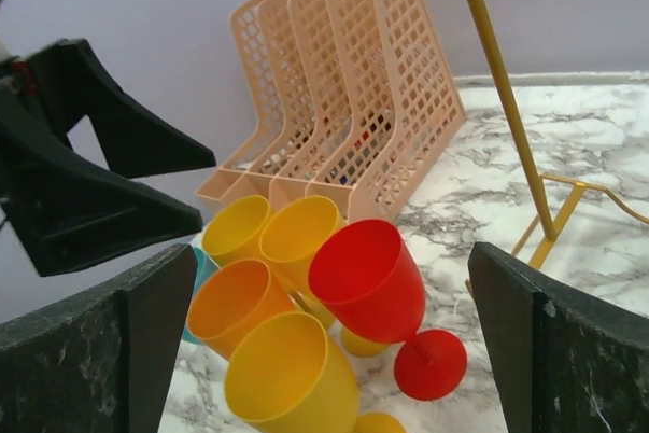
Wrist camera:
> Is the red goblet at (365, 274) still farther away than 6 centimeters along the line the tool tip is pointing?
yes
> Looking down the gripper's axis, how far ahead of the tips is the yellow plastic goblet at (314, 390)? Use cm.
1.2 centimeters
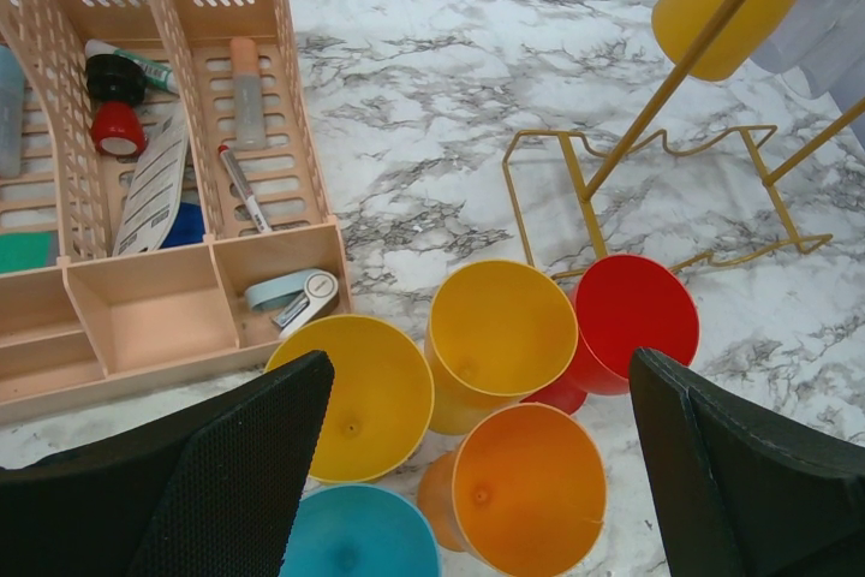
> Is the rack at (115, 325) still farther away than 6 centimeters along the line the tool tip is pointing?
yes
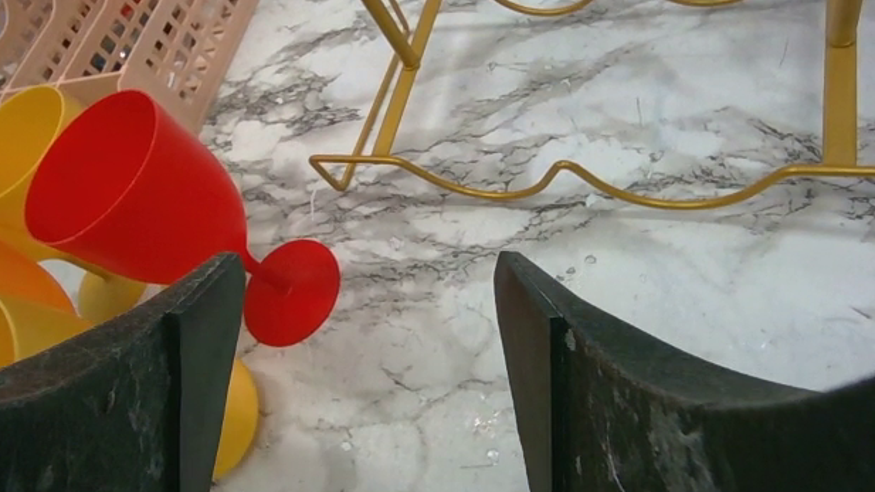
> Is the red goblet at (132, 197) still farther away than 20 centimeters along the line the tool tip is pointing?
no
